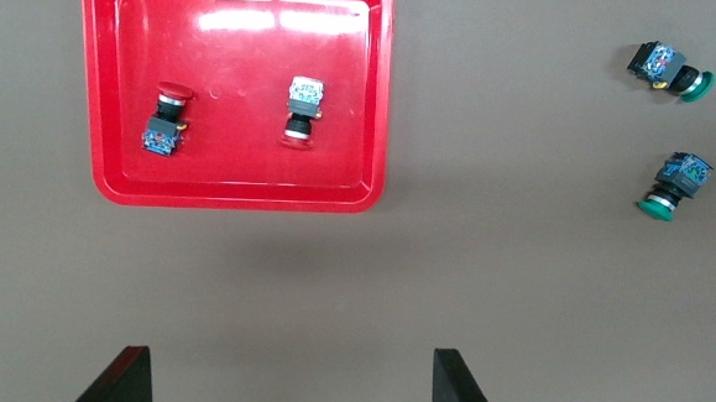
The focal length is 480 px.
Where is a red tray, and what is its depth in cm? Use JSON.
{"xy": [235, 160], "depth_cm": 56.6}
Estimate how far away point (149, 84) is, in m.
0.548
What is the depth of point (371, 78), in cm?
53.6
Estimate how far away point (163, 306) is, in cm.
60.0
